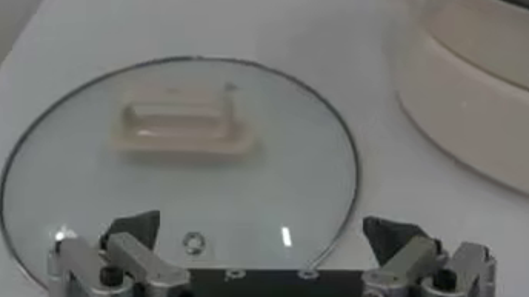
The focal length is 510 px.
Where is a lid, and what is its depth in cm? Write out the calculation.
Pixel: (197, 137)
Endpoints: (3, 174), (356, 157)
Apparent size = sqrt((356 - 3)**2 + (174 - 157)**2) = 353 px
Real size ~ 28.4 cm
Distance from the camera = focal length * real size / apparent size = 510 * 28.4 / 353 = 41.0 cm
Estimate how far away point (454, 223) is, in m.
0.357
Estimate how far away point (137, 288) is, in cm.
15.3
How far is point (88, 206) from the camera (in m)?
0.374
